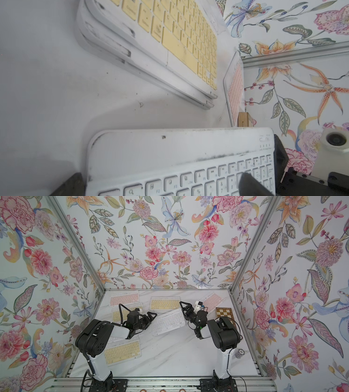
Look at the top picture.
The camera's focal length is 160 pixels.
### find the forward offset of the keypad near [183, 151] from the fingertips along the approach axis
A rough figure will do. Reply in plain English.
Ignoring sideways offset, the keypad near [183, 151] is ahead of the fingertips along the tool axis by 3 centimetres.

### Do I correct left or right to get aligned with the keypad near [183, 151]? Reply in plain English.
To line up with the keypad near [183, 151], the gripper must shift right.

